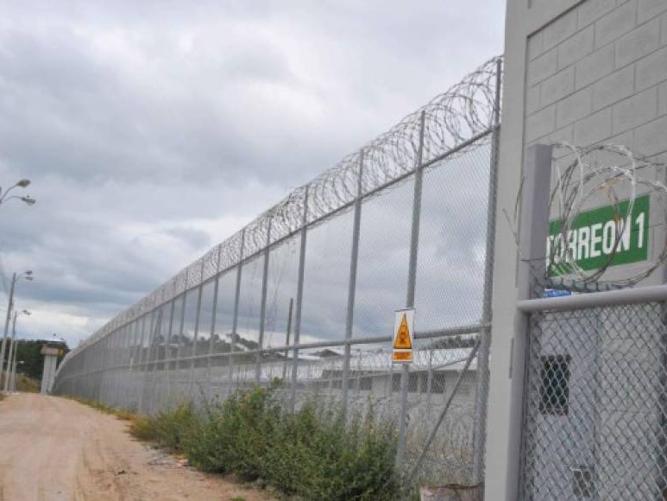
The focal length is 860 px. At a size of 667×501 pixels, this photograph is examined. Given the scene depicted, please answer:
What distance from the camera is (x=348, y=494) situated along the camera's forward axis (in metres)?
7.77

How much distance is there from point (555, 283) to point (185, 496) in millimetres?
7209

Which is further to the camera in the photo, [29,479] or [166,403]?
[166,403]

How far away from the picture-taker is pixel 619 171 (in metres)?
4.50

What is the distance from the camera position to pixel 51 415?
28897 millimetres

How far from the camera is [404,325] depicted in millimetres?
7740

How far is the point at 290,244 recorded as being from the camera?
12157mm

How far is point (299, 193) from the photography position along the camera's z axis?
11.8m

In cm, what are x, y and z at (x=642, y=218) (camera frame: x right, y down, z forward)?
(174, -18, 490)

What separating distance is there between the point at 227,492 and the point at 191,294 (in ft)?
33.6

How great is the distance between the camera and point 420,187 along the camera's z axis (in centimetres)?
820

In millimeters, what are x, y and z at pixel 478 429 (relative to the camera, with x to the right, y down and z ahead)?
(1088, 1345, 6509)

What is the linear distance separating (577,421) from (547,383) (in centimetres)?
51

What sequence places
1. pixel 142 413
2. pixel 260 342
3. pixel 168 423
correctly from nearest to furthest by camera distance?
1. pixel 260 342
2. pixel 168 423
3. pixel 142 413

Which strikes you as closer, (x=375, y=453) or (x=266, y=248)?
(x=375, y=453)

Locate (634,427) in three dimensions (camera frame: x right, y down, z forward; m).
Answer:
(1.59, 0.93, 4.58)

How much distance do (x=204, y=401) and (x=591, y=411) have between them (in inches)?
425

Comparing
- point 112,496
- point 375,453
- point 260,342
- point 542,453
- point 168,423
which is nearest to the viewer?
point 542,453

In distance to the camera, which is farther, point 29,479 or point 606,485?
point 29,479

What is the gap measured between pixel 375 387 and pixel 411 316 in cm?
113

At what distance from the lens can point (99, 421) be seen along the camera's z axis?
82.1 ft

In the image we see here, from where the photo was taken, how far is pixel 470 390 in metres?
6.72

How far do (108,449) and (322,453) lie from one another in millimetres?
8340
